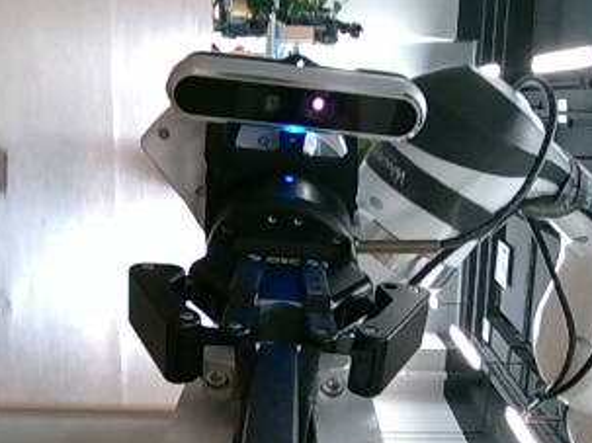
Please tell me the depth of pixel x=34, y=65 as seen from the camera. Report lengths in centimeters. Tell me briefly.

Its depth is about 48.9 centimetres.

Length of the straight line joining pixel x=286, y=116 and pixel x=215, y=295 in centimeters? Tell me briefly.

approx 7.2 centimetres

what is distance of pixel x=22, y=373 to the camera
Report lengths in centimeters. Tell me briefly.

Depth: 46.6 centimetres.

From pixel x=0, y=326, how far is pixel x=256, y=231 in centimeters? Tell me briefly.

Best guess: 21.3 centimetres.

